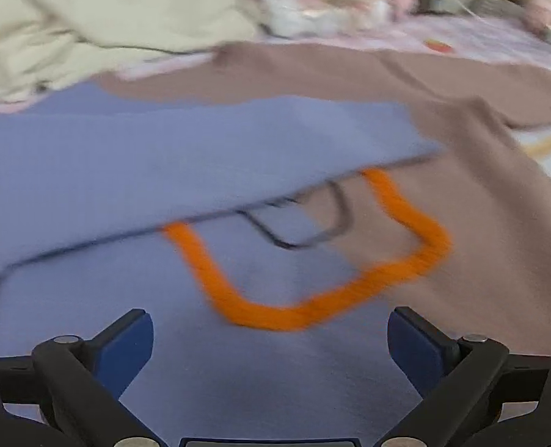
farther from camera (the spot at pixel (187, 17) vs the spot at pixel (372, 32)) ... The spot at pixel (372, 32).
farther from camera (the spot at pixel (481, 301) vs the spot at pixel (234, 412)) ... The spot at pixel (481, 301).
farther from camera (the spot at pixel (518, 361) vs the spot at pixel (387, 292)) ... The spot at pixel (387, 292).
the spot at pixel (403, 175) distance to camera ... 0.28 metres.
spatial distance the spot at pixel (518, 361) to the spot at pixel (234, 412) ... 0.11 metres.
